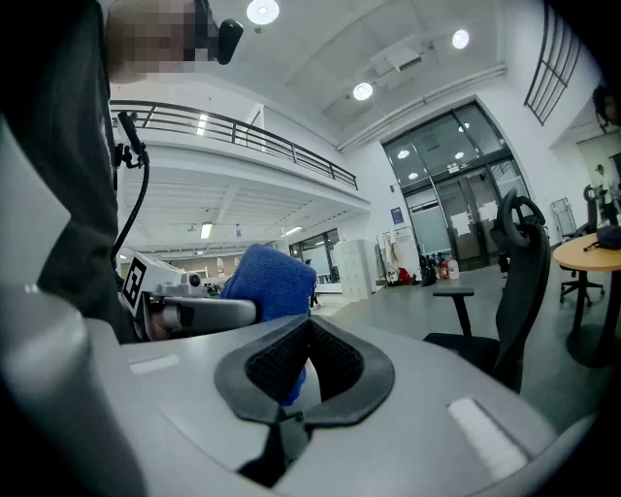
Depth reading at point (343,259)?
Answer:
469 cm
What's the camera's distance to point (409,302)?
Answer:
243 cm
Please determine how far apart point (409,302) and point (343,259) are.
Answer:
251 cm
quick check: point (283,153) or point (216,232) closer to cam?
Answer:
point (283,153)
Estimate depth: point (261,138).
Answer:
220 cm
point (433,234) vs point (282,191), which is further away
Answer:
point (433,234)
